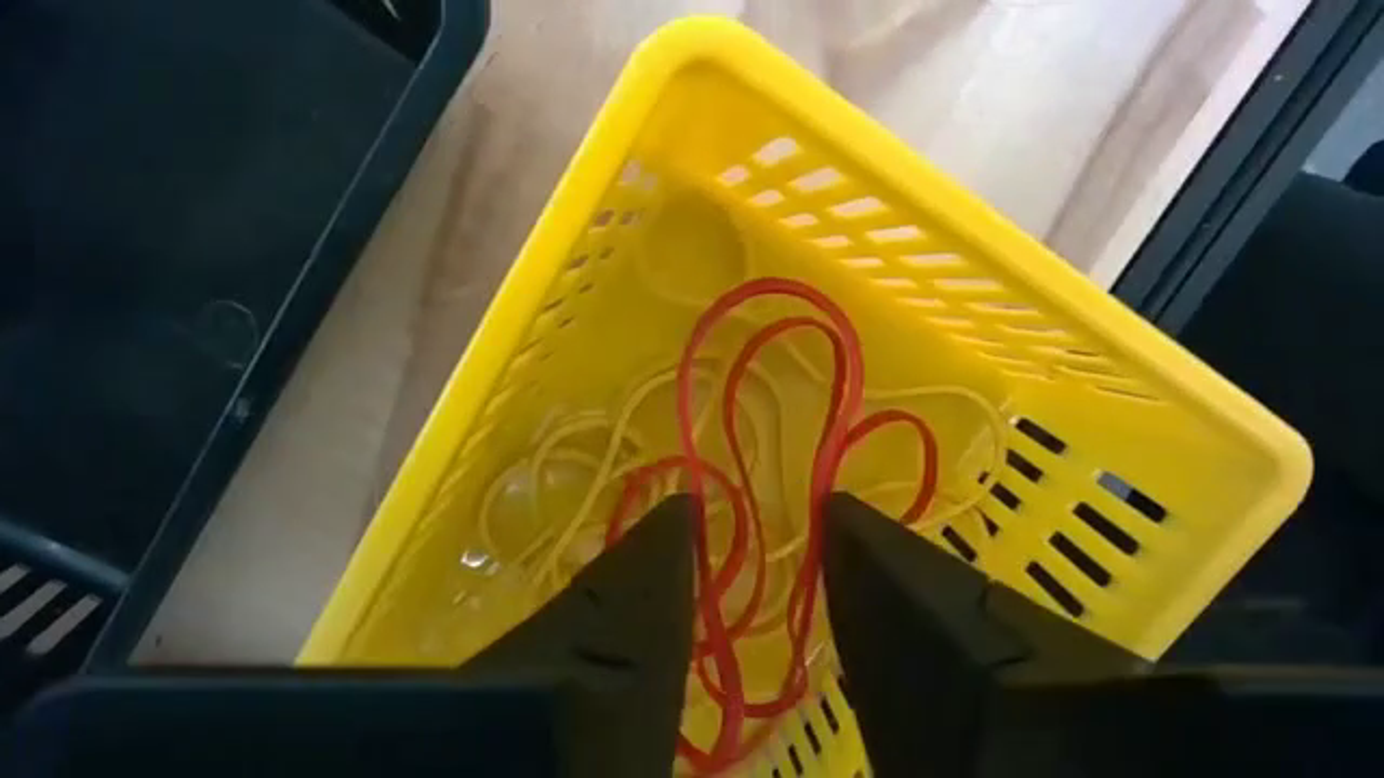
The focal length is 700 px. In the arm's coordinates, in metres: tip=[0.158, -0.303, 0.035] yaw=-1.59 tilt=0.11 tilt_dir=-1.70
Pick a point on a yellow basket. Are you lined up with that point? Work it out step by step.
Yellow basket: pixel (909, 238)
Spot straight below the gripper: (728, 426)
Offset right in the image ≈ 0.019 m
Offset up in the image ≈ 0.042 m
Image right, in the arm's axes = (cos(yaw), sin(yaw)) = (cos(-1.59), sin(-1.59)) = (-0.019, -1.000)
Image up, in the arm's axes = (-sin(yaw), cos(yaw)) = (1.000, -0.019)
Move = offset right · image right + offset up · image up = 0.019 · (-0.019, -1.000) + 0.042 · (1.000, -0.019) = (0.042, -0.020) m
Goal = tip + move = (0.158, -0.303) + (0.042, -0.020) = (0.200, -0.323) m
Distance to move = √(0.042² + (-0.020)²) = 0.047 m
Lined up (within 0.02 m)? 0.047 ≥ 0.02, so no
